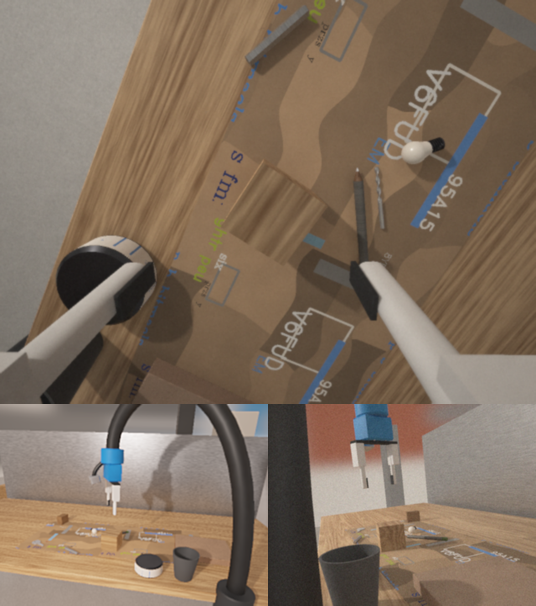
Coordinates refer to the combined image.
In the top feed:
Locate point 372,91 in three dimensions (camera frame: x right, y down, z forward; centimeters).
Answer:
(9.5, -10.1, 22.7)

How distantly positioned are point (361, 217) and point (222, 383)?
257mm

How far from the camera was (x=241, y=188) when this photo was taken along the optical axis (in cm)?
24.7

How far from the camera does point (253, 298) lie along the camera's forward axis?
274 mm

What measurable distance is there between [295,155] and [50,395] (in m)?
0.297

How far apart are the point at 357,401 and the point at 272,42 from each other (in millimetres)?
407

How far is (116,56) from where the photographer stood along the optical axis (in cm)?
77.4

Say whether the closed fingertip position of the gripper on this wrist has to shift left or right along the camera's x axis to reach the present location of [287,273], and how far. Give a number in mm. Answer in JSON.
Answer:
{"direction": "right", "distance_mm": 28}

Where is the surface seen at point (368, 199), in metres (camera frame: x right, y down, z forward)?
(0.102, -0.002, 0.249)

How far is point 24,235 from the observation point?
906 millimetres

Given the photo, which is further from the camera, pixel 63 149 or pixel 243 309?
pixel 63 149

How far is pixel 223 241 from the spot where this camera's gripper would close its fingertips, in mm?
164

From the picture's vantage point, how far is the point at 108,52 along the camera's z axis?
2.533 feet

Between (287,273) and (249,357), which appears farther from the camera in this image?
(249,357)

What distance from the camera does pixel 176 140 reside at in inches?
9.36

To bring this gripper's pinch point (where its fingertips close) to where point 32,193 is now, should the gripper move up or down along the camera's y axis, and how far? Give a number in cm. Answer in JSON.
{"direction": "up", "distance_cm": 5.9}

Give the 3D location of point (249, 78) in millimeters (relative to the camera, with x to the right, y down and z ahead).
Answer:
(-17, -111, 224)

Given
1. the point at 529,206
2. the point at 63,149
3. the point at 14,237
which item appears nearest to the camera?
the point at 529,206

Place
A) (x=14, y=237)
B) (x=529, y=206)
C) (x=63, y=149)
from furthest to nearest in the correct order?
1. (x=14, y=237)
2. (x=63, y=149)
3. (x=529, y=206)

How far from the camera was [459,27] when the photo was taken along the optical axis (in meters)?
0.215

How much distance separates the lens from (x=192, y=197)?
0.250 metres

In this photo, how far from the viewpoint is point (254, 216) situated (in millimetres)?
191

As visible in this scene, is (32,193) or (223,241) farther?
(32,193)

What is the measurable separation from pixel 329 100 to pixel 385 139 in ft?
0.216

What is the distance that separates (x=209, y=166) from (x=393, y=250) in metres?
0.208

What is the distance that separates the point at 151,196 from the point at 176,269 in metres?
0.082

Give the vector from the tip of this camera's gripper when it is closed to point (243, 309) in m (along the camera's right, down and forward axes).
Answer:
(-0.021, 0.092, 0.177)
